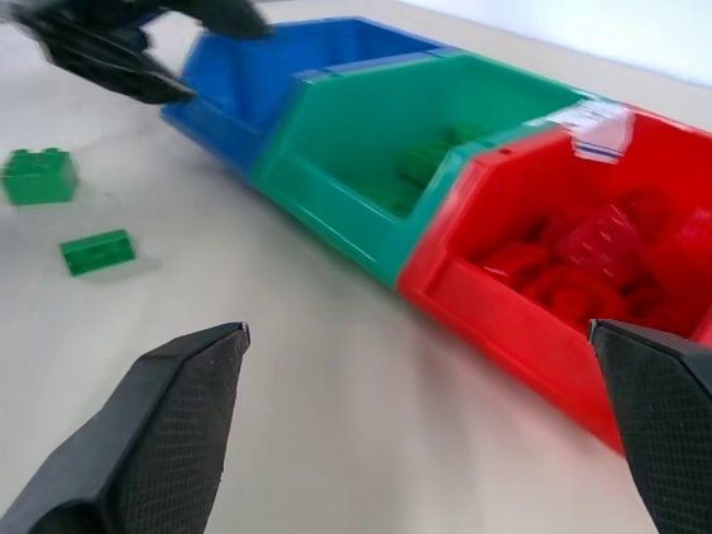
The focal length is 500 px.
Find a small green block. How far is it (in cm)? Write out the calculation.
Position in the image: (108, 248)
Edge pixels: (93, 235), (102, 267)
Size in pixels = sqrt((102 - 93)^2 + (267 - 235)^2) = 33 px
Physical size: about 1.7 cm
Distance = focal length * physical size / size in pixels = 500 * 1.7 / 33 = 25.8 cm
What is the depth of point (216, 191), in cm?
32.5
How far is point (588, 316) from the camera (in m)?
0.205
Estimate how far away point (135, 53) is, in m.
0.267
